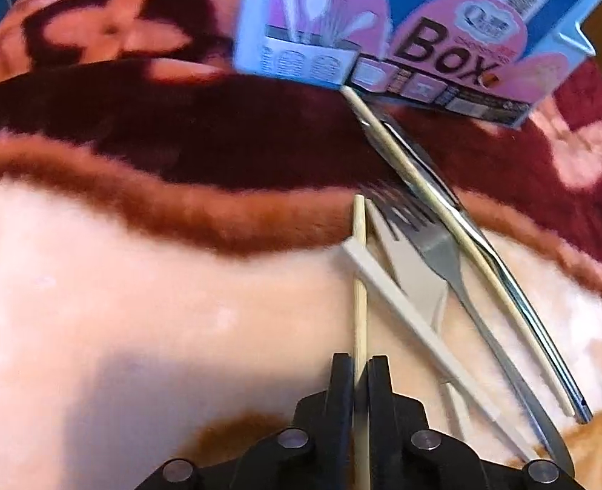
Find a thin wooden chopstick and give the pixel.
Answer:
(360, 289)

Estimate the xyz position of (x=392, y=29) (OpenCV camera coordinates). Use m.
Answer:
(0.036, -0.094, 0.140)

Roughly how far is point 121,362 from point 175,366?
0.020 metres

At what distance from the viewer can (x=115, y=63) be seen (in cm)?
16.0

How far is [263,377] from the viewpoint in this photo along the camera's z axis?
11.9 centimetres

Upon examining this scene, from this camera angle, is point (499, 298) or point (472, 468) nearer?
point (472, 468)

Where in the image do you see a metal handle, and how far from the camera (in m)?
(541,332), 0.138 m

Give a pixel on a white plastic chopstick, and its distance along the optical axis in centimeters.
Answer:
(414, 317), 13.2 centimeters

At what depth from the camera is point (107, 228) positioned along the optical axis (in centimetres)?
12.7

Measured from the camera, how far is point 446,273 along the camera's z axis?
142 mm

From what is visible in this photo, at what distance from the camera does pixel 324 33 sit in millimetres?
148

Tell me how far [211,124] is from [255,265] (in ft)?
0.220

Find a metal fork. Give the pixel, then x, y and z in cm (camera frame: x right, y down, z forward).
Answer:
[435,248], at (5.4, 0.1, 14.4)

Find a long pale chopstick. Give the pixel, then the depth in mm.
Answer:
(449, 218), 150 mm

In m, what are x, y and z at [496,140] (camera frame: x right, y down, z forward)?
(0.111, -0.063, 0.190)

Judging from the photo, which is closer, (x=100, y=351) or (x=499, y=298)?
(x=100, y=351)

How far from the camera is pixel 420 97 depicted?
0.181m

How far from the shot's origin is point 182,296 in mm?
124

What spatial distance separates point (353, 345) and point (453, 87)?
0.139 m

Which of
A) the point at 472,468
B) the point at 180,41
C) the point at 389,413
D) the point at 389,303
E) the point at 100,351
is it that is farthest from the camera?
the point at 180,41

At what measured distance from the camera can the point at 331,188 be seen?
5.94 inches

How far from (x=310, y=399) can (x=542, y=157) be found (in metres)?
0.204
